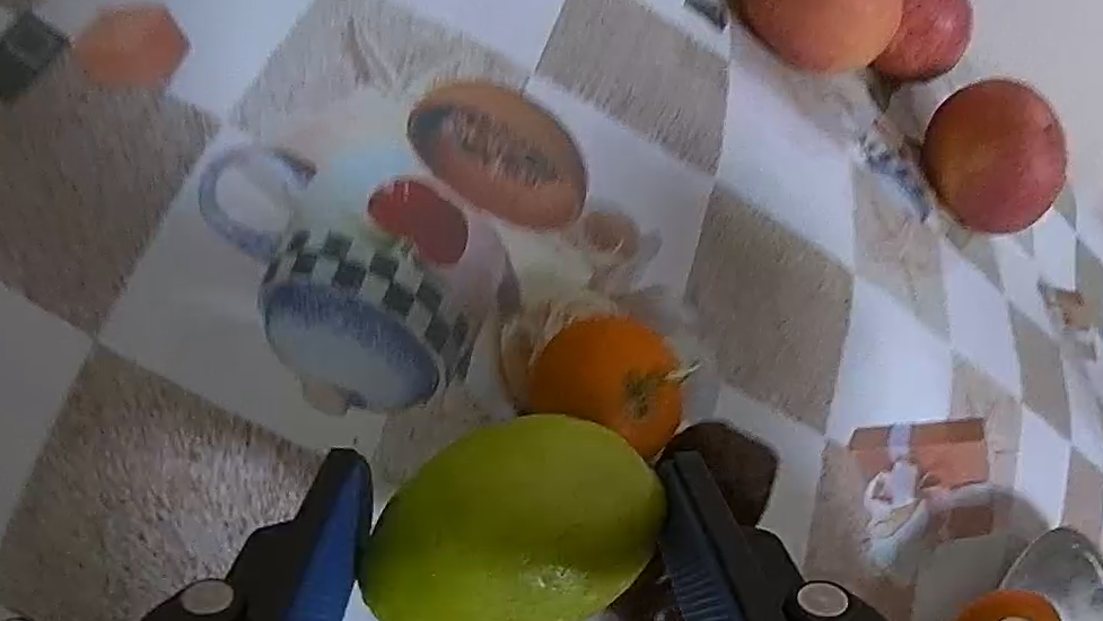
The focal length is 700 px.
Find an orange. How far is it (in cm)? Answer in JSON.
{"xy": [609, 372], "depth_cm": 14.5}
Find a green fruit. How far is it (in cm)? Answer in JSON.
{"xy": [522, 530], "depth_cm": 10.1}
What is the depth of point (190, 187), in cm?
14.9
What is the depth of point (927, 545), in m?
0.207
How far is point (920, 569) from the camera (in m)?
0.204
